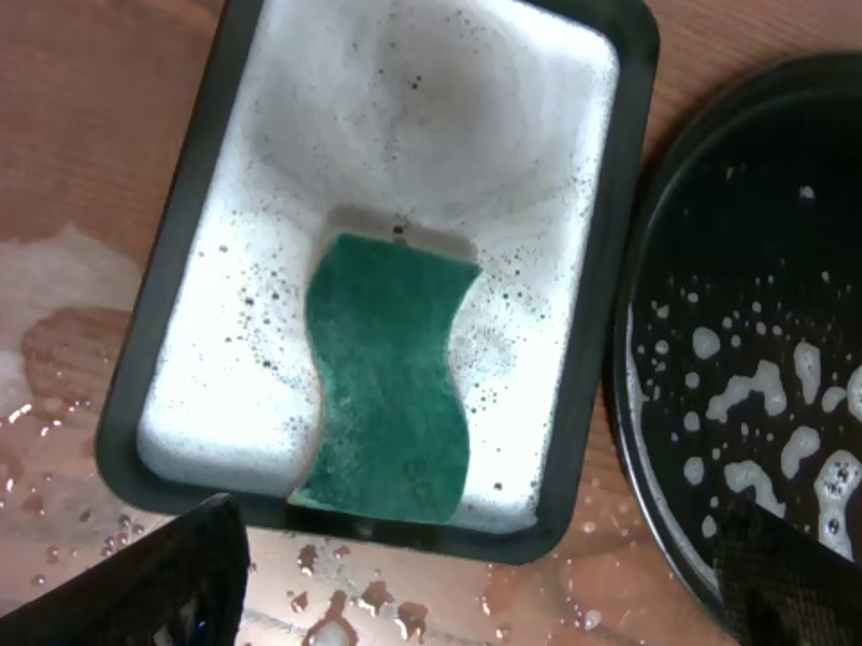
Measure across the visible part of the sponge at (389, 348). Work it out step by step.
Physical size ≈ 11.3 cm
Edge pixels: (377, 518), (397, 244)
Apparent size = sqrt((397 - 377)^2 + (518 - 244)^2) = 275 px
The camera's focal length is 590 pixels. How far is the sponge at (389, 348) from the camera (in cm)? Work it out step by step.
Depth = focal length * physical size / apparent size = 590 * 11.3 / 275 = 24.2 cm
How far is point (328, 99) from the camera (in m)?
0.261
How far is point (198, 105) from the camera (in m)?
0.233
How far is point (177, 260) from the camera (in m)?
0.235
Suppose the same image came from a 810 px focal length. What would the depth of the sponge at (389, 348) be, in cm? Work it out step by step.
Depth = focal length * physical size / apparent size = 810 * 11.3 / 275 = 33.3 cm
